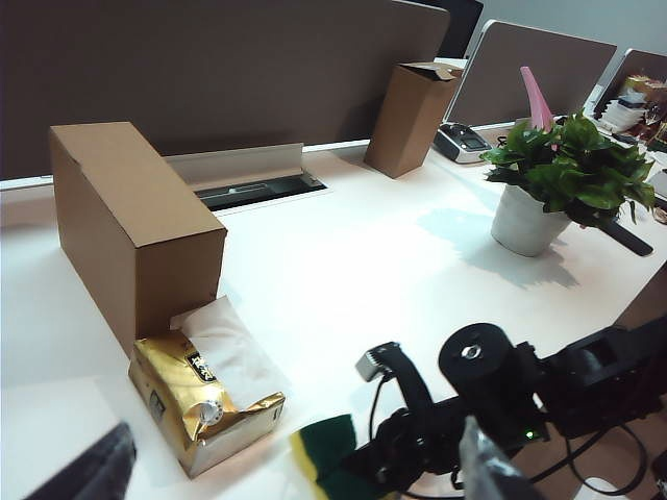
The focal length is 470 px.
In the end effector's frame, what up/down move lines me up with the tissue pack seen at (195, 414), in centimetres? down 26.2cm
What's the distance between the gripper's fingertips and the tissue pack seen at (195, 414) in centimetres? 37.9cm
